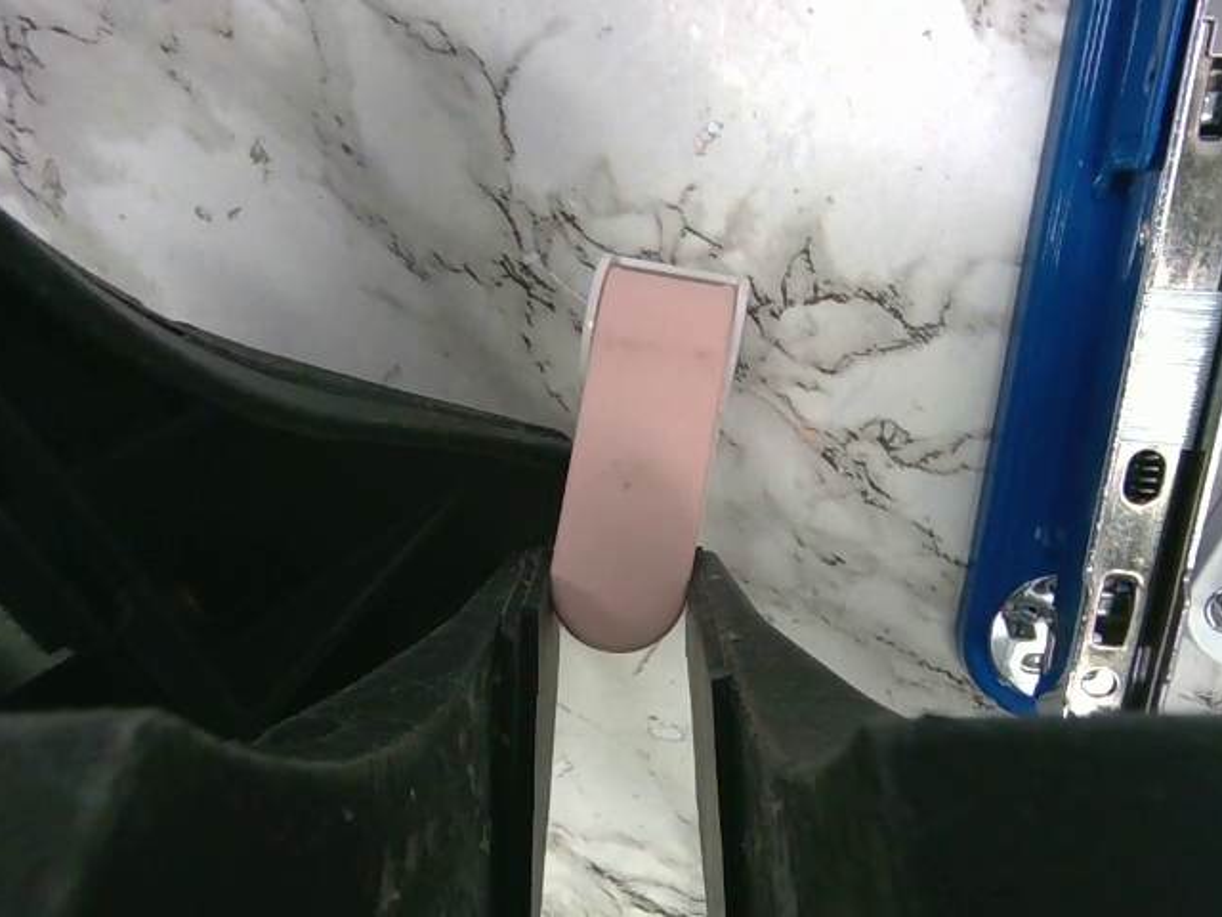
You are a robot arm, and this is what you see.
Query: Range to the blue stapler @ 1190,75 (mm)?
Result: 111 mm
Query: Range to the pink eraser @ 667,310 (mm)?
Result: 132 mm
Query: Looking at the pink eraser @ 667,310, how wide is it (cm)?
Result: 2.1 cm
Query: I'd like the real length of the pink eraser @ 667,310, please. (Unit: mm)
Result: 61 mm
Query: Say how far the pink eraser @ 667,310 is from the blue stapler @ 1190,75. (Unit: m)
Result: 0.079 m
